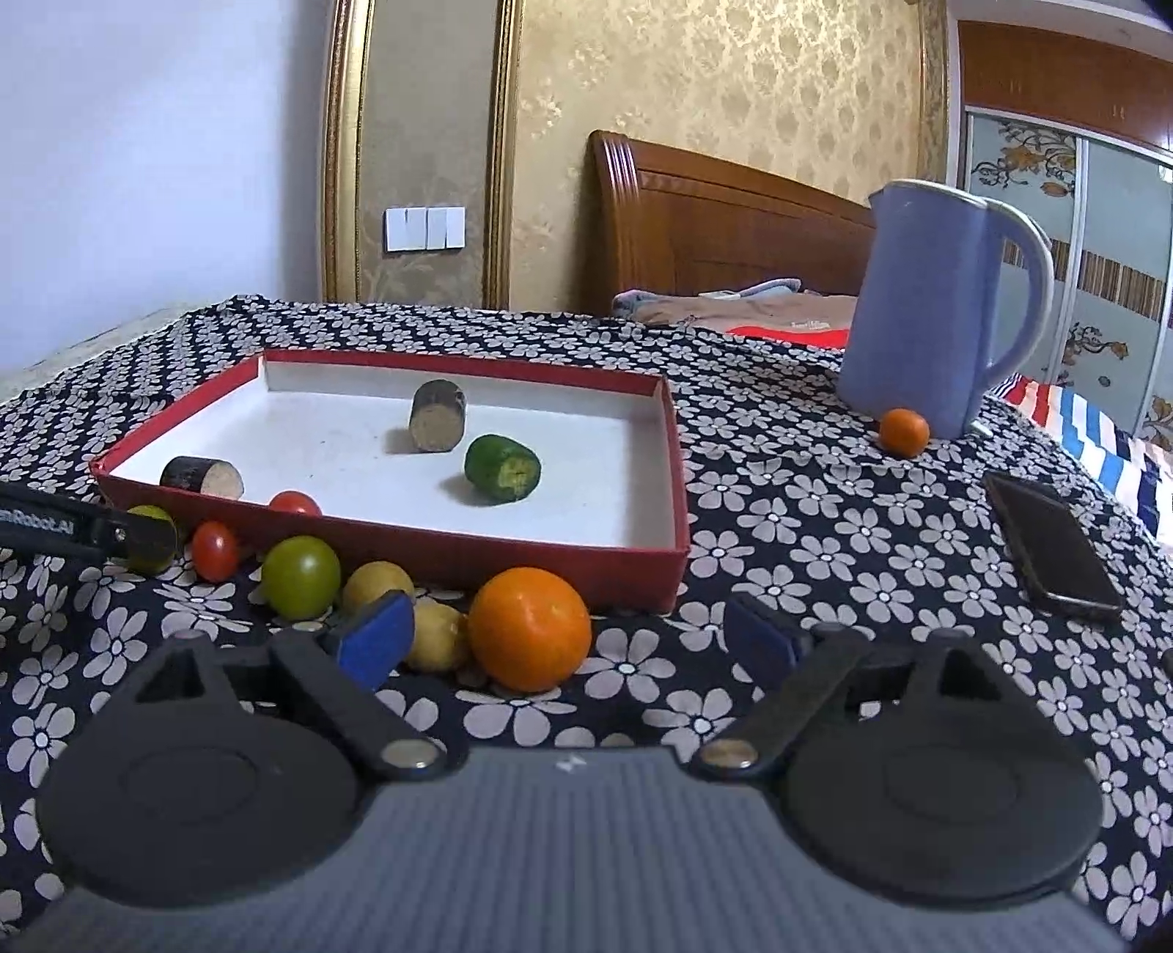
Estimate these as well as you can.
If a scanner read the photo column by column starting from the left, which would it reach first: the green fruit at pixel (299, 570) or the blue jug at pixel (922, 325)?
the green fruit
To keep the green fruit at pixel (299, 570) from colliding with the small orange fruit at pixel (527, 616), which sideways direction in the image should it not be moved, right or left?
right
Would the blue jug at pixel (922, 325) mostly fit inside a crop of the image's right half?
yes
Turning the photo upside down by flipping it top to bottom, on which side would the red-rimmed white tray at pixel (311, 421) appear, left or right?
left
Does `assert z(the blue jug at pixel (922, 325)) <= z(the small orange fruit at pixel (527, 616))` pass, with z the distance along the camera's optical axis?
no
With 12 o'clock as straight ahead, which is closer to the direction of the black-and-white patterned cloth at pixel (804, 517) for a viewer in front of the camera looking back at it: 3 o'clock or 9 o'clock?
9 o'clock
